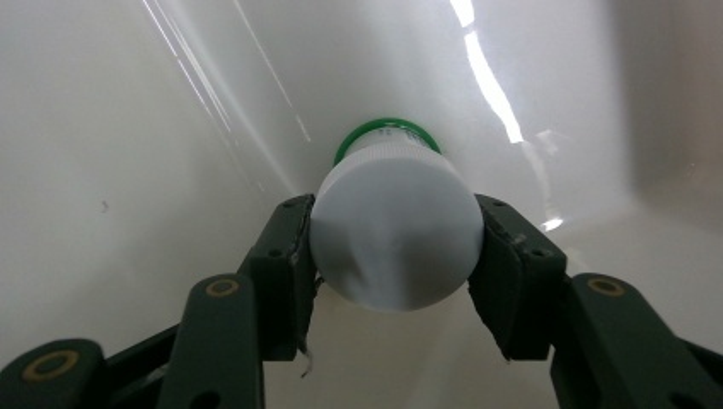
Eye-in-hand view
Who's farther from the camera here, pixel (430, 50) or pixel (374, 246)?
pixel (430, 50)
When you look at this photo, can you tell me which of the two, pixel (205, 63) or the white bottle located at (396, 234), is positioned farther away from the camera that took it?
pixel (205, 63)
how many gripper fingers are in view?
Two gripper fingers are in view.
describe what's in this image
A dark two-jaw gripper is closed around a round white-topped container with a green rim at its far end, against a glossy pale surface.
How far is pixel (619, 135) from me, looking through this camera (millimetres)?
roughly 127 mm
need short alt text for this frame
Gripper holding a white-lidded container
